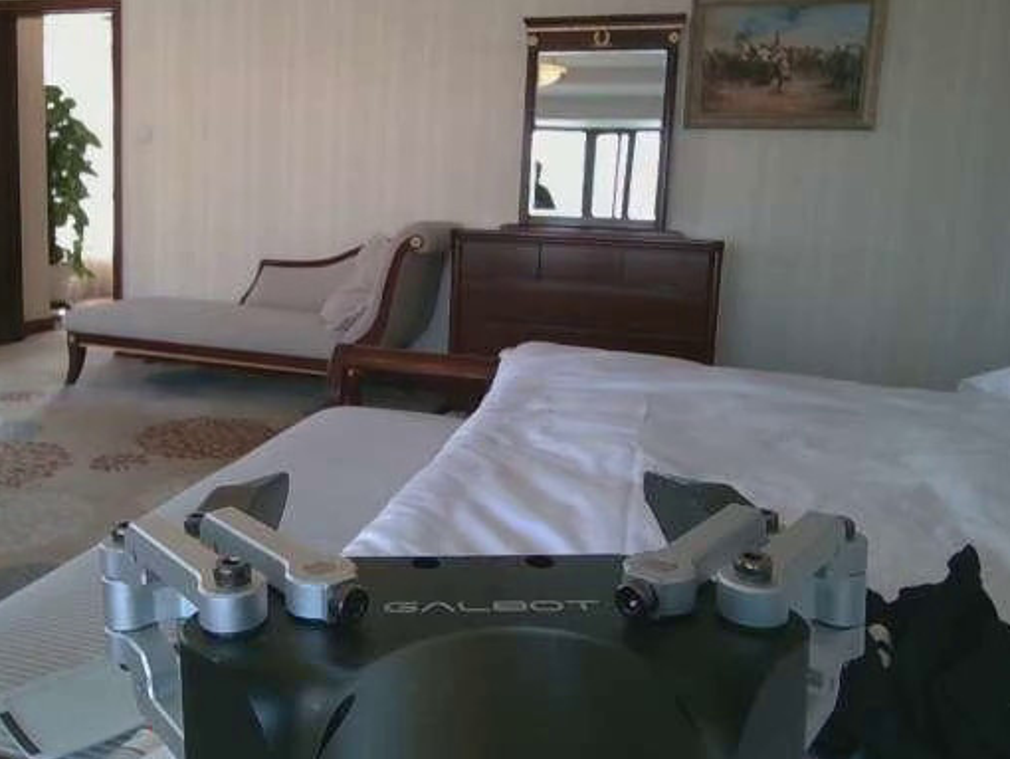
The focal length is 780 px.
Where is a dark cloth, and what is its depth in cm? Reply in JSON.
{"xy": [929, 700], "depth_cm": 50.9}
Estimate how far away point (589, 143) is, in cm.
373.3
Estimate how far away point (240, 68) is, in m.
4.243
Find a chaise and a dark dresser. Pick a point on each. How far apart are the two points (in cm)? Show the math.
Chaise: at (367, 294), depth ≈ 354.1 cm
Dark dresser: at (587, 288), depth ≈ 336.0 cm
Offset across the image ≈ 95.9 cm
Depth offset = 354.1 − 336.0 = 18.1 cm
Total distance = √(offset across the image² + depth offset²) = √(95.9² + 18.1²) = 97.6 cm
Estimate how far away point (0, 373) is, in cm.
407.5
